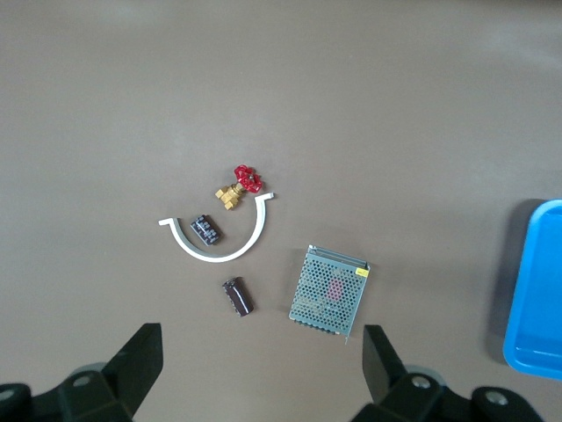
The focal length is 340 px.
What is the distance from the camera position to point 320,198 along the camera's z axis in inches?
21.92

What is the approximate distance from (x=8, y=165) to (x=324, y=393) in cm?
70.9

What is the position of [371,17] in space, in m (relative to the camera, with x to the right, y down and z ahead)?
(0.136, -0.305, 0.522)

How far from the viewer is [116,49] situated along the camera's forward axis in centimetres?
58.3

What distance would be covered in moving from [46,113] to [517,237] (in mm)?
824

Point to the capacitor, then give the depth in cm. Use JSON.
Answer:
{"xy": [237, 297], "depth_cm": 56.7}

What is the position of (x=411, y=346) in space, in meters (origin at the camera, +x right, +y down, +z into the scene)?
(0.210, 0.217, 0.557)

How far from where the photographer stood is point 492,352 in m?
0.540

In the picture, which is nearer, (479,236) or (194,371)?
(479,236)

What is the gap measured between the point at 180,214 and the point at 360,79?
37.3 centimetres

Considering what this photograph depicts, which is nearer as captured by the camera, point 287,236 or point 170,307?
point 287,236

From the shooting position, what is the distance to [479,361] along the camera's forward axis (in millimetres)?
544

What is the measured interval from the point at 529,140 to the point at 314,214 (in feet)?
1.121

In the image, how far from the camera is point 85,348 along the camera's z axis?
641 millimetres

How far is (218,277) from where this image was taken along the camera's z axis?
59.3 centimetres

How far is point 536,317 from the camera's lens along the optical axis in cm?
52.4

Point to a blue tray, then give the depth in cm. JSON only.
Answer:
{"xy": [536, 299], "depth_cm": 52.2}

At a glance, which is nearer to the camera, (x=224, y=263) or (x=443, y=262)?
(x=443, y=262)

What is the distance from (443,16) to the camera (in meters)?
0.508
